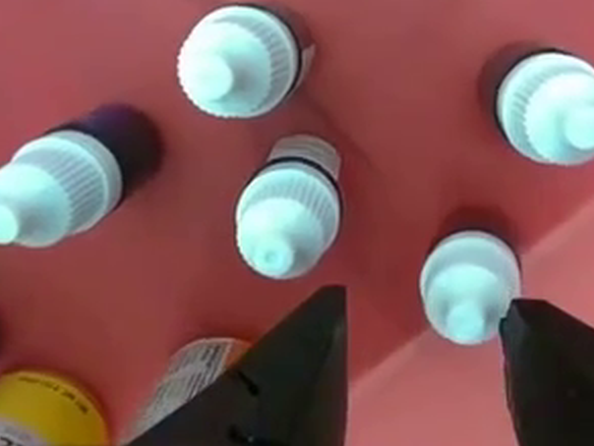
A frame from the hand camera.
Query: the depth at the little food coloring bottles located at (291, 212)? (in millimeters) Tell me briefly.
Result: Roughly 104 millimeters.
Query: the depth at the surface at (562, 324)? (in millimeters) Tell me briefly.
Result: Roughly 88 millimeters.
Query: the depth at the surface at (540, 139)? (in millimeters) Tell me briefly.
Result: Roughly 95 millimeters.
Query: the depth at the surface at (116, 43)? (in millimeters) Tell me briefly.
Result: Roughly 143 millimeters.
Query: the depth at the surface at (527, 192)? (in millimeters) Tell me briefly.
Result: Roughly 142 millimeters.
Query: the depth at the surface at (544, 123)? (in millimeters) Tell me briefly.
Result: Roughly 93 millimeters.
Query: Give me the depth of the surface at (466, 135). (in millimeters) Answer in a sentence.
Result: The camera is 140 millimeters from the surface at (466, 135).
